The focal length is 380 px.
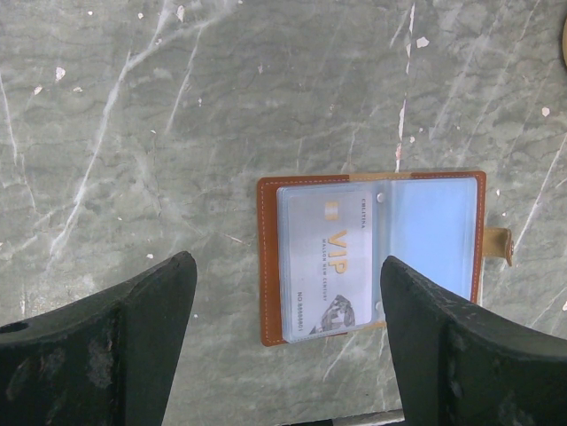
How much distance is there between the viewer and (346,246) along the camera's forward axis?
0.23 metres

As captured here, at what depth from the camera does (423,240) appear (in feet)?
0.80

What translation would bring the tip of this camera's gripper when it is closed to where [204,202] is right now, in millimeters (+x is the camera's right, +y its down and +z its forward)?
(-46, -24, 71)

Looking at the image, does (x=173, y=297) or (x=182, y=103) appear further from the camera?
(x=182, y=103)

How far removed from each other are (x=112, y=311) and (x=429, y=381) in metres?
0.08

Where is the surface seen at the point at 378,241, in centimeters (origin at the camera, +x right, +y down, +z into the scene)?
(6.0, 1.8, 23.8)

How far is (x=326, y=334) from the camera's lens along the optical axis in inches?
9.28

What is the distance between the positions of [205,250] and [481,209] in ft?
0.61

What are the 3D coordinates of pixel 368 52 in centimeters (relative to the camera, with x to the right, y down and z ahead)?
(5.1, -9.7, 22.9)

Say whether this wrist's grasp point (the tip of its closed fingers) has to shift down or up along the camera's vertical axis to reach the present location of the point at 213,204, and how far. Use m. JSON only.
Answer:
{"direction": "up", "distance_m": 0.023}

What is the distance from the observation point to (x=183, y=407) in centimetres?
23.6

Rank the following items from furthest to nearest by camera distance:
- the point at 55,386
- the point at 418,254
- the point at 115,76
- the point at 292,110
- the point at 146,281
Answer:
the point at 418,254, the point at 292,110, the point at 115,76, the point at 146,281, the point at 55,386

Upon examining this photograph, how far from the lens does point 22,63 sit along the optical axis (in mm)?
190

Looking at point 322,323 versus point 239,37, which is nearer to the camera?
point 239,37

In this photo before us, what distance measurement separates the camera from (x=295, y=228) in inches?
8.68

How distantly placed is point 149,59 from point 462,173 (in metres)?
0.20

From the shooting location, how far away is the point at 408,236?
242mm

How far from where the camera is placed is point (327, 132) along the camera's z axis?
23.1 cm

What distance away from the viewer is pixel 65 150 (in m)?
0.20

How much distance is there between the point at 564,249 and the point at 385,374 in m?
0.17

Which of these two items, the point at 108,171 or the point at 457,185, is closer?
the point at 108,171

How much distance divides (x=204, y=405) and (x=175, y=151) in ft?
0.51

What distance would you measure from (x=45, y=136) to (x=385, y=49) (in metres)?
0.20

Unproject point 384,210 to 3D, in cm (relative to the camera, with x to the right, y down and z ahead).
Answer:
(6.3, -0.1, 23.6)

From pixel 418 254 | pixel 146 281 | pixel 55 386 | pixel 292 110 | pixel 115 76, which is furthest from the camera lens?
pixel 418 254

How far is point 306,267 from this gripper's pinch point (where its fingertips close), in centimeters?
7.9

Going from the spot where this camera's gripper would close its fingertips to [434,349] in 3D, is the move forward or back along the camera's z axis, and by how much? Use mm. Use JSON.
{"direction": "back", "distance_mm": 63}
